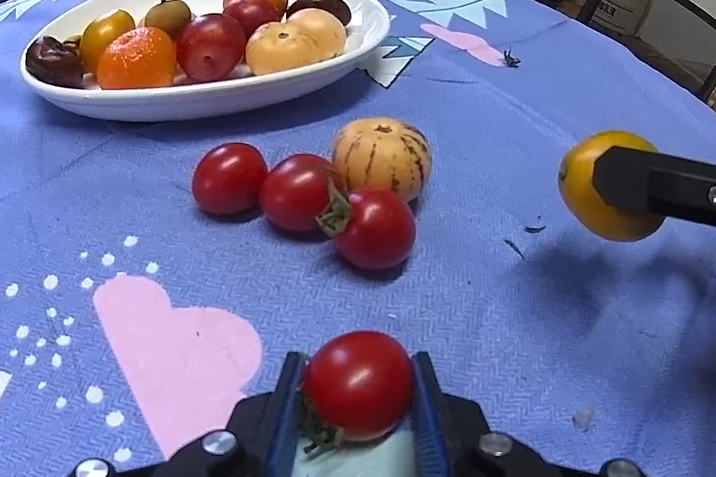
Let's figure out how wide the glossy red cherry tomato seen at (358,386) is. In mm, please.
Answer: 30 millimeters.
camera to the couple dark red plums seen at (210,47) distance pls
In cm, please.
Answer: 20.2 centimeters.
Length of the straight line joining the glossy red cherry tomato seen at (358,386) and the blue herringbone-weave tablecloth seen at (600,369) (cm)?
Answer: 10.2 centimeters.
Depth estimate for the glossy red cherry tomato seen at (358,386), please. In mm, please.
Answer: 103 millimeters.
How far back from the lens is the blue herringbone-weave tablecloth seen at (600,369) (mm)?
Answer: 141 millimeters.
